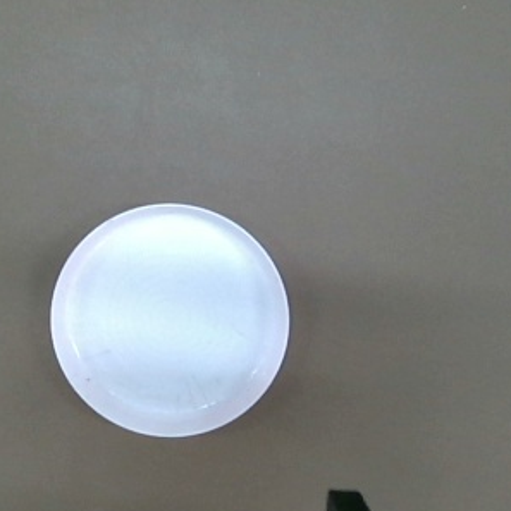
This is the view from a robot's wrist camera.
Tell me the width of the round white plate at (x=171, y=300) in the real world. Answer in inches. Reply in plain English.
The real-world width of the round white plate at (x=171, y=300) is close to 7.3 inches.
